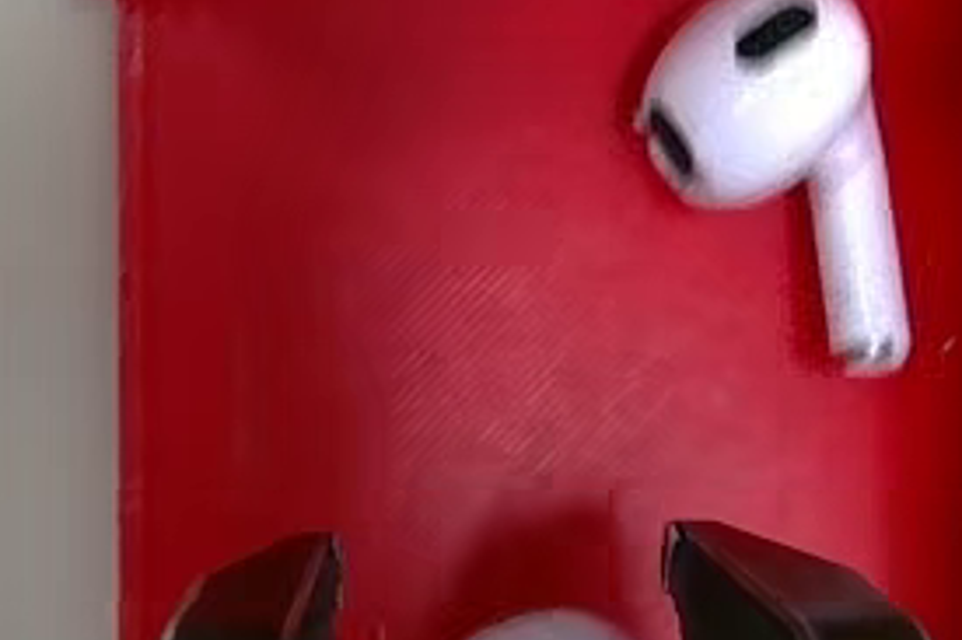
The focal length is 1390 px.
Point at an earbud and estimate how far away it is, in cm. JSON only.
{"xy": [757, 99], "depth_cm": 11.6}
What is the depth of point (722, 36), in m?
0.117
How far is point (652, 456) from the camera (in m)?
0.126
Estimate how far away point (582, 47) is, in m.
0.125
